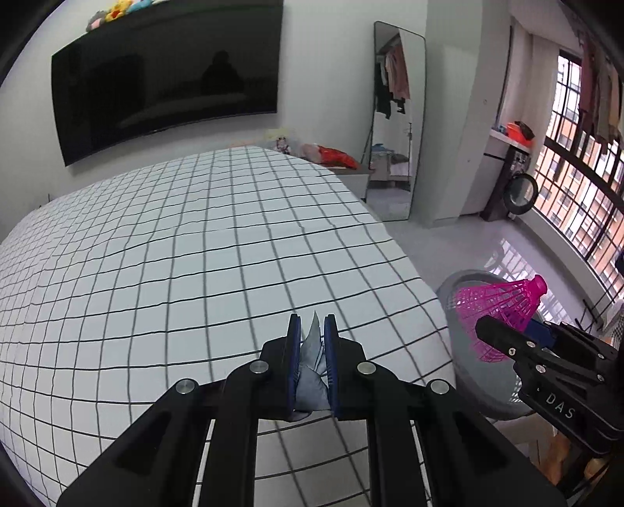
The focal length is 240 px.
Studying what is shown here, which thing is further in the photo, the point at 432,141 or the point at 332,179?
the point at 432,141

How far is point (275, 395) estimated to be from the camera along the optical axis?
0.07m

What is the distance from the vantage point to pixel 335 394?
0.221 ft

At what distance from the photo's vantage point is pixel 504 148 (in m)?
1.43

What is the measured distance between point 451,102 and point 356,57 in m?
0.69

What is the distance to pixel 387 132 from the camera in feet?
4.39

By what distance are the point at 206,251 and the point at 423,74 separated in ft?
5.95

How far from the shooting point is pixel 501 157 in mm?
1497

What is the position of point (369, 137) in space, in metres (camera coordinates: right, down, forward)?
(0.377, -0.815, 1.396)

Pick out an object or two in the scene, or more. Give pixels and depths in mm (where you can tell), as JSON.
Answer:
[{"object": "bed", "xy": [187, 250], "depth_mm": 299}, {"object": "grey perforated bin", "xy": [489, 384]}]

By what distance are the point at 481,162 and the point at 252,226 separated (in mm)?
1983

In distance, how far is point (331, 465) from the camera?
5.41 inches

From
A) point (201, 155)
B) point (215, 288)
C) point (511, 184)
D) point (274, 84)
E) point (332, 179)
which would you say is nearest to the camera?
point (215, 288)

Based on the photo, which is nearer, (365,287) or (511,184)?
(365,287)

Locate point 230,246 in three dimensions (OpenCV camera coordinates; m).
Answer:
(-0.112, -0.020, 0.312)

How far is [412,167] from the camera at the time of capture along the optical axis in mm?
1558

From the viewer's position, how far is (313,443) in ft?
0.50

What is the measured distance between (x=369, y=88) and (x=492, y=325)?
1.62m
